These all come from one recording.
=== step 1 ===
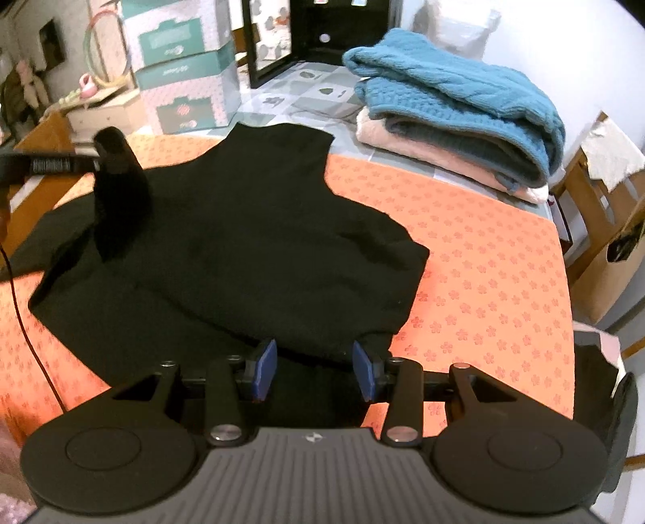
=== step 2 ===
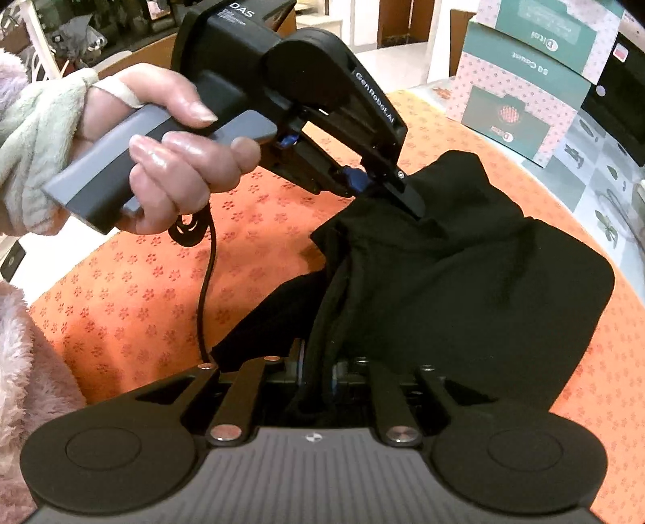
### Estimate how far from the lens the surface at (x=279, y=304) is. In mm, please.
210 mm

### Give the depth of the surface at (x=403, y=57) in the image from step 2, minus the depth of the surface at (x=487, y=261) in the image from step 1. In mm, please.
1843 mm

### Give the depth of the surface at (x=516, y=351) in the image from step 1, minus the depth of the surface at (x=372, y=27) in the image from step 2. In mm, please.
-1777 mm

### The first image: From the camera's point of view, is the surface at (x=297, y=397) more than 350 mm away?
no

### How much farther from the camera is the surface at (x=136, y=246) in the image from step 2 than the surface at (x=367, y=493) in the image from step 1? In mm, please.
211 mm

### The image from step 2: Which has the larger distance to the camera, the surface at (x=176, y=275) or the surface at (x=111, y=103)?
the surface at (x=176, y=275)

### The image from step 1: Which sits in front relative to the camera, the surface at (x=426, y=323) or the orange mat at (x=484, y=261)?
the surface at (x=426, y=323)

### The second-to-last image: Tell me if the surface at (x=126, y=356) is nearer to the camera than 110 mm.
no

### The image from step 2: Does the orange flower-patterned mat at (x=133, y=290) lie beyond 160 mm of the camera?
yes

